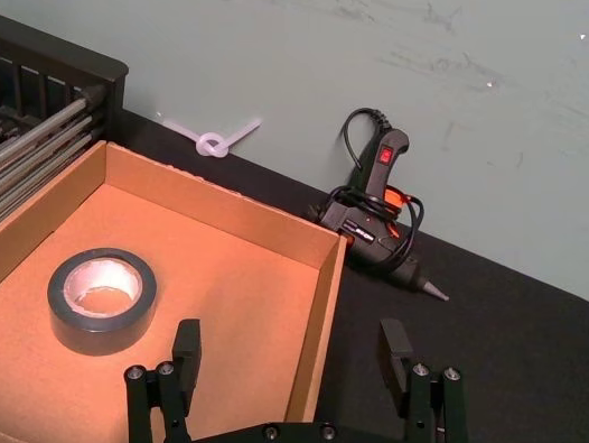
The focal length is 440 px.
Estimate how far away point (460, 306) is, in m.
0.360
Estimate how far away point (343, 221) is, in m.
0.341
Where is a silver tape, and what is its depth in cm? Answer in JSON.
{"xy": [83, 330], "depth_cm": 23.1}
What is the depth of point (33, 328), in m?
0.252
